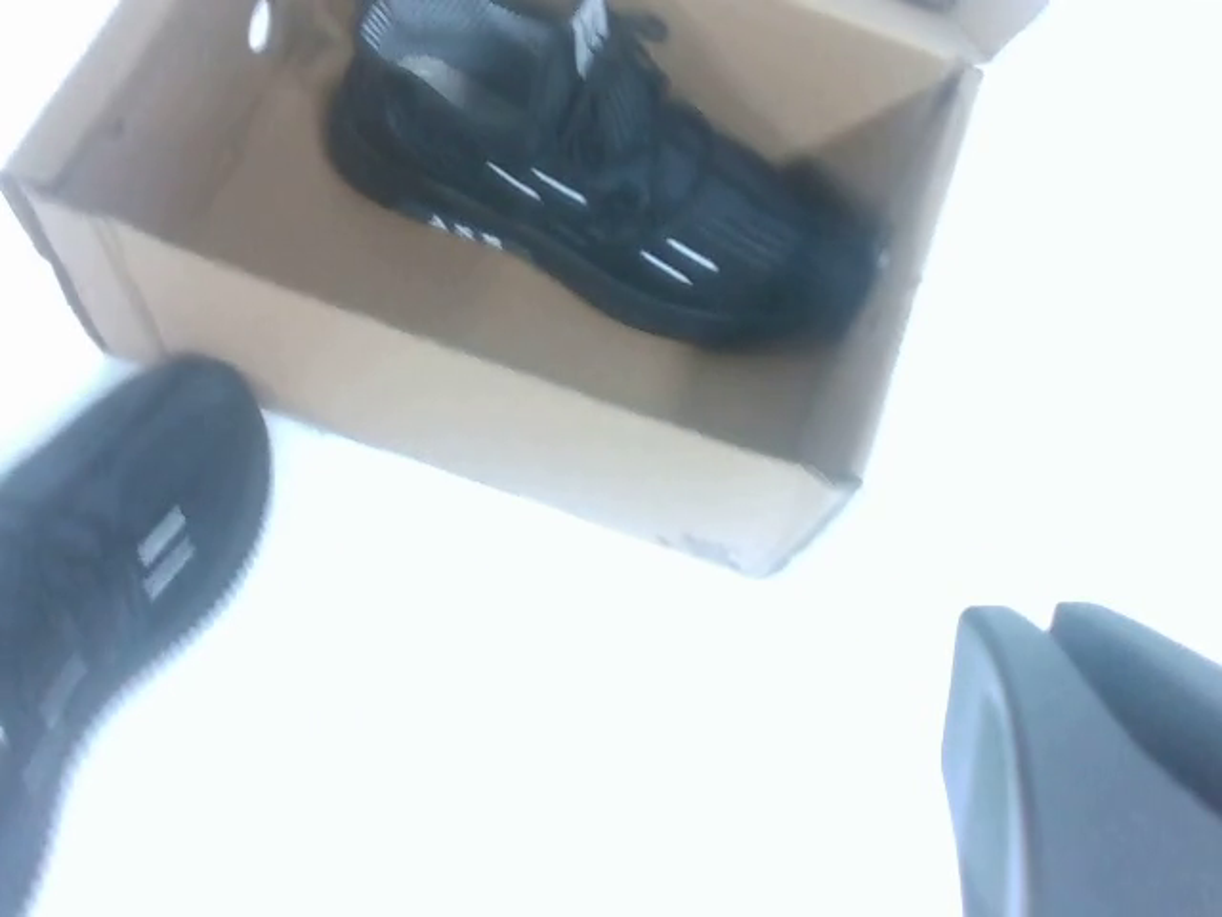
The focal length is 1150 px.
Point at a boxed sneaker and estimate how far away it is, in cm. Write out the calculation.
Position in the image: (594, 180)
Edge pixels: (554, 278), (658, 65)
Span in the image = sqrt((658 - 554)^2 + (278 - 65)^2) = 237 px
Physical span ≈ 10.5 cm
Distance from the camera = focal length * physical span / span in the image = 1150 * 10.5 / 237 = 50.9 cm
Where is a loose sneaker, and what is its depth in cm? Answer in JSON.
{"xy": [115, 537], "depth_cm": 42.6}
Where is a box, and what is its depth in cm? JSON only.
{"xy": [554, 440], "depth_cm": 44.2}
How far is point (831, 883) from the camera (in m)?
0.461
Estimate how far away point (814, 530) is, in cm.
44.0
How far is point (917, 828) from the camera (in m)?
0.472
